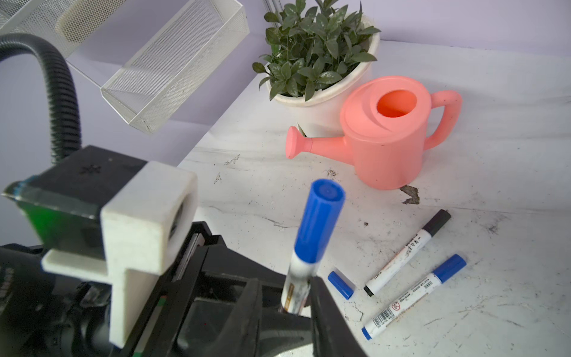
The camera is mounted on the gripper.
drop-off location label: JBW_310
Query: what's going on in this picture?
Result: a black robot gripper holds a blue and white marker above a white marbled surface with more markers, a pink watering can and a potted plant.
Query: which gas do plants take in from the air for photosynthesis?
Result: carbon dioxide
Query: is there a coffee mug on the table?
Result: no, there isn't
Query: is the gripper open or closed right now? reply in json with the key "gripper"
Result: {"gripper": "closed"}
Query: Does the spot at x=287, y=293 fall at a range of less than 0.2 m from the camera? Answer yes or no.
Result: Yes
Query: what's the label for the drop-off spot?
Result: JBW_310
